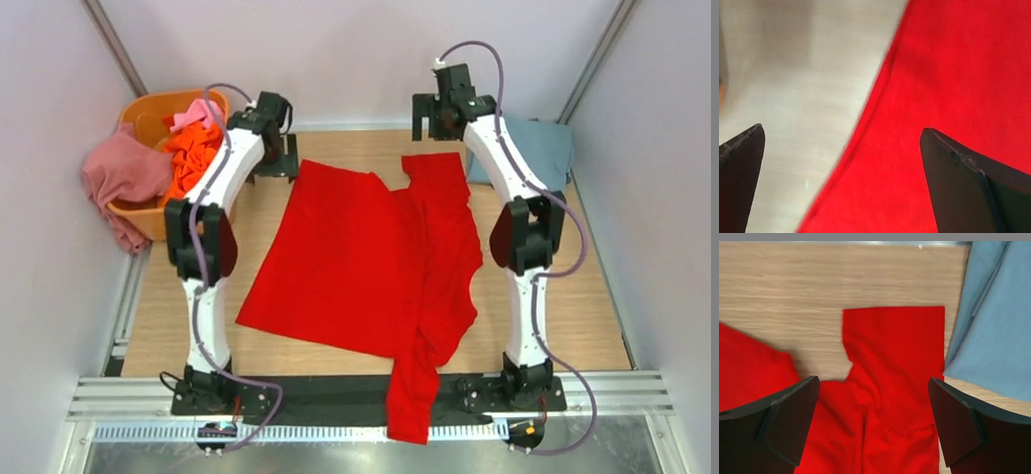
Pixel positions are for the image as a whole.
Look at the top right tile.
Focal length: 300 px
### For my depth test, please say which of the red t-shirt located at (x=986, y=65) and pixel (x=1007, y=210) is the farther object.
red t-shirt located at (x=986, y=65)

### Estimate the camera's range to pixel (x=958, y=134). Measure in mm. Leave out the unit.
273

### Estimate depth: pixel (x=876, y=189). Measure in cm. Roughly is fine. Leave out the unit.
30

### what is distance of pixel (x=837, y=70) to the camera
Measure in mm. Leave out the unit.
247

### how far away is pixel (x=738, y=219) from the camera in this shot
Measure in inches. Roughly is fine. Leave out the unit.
4

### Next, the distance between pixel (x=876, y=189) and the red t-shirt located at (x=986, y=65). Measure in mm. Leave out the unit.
158

